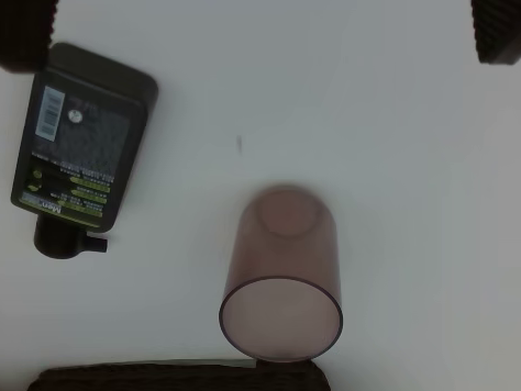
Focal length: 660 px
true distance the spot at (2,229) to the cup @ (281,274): 22.7 cm
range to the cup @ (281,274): 35.3 cm
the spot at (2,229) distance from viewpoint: 47.5 cm
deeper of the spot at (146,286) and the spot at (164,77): the spot at (146,286)
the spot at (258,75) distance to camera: 39.6 cm
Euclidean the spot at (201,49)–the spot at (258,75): 3.6 cm
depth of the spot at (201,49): 39.1 cm
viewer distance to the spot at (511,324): 48.7 cm
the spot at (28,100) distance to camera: 37.8 cm
